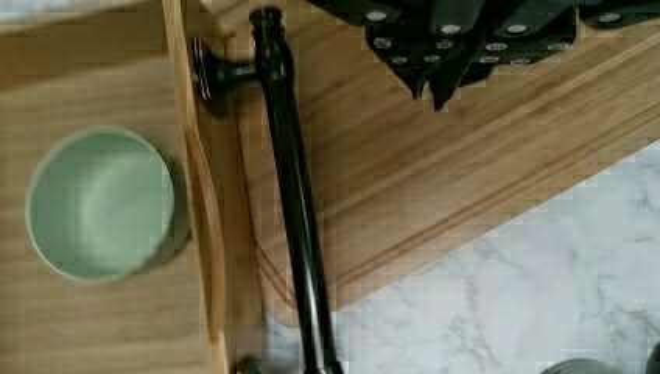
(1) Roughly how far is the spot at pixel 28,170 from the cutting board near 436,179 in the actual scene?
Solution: 341 millimetres
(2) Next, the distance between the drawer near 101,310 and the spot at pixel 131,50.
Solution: 211 millimetres
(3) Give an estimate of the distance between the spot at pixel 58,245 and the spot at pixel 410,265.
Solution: 268 millimetres
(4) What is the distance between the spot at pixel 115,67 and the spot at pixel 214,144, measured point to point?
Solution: 149 millimetres
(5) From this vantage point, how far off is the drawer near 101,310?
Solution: 383 millimetres
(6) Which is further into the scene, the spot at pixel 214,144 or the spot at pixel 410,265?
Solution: The spot at pixel 410,265
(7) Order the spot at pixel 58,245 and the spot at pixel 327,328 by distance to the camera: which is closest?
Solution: The spot at pixel 327,328
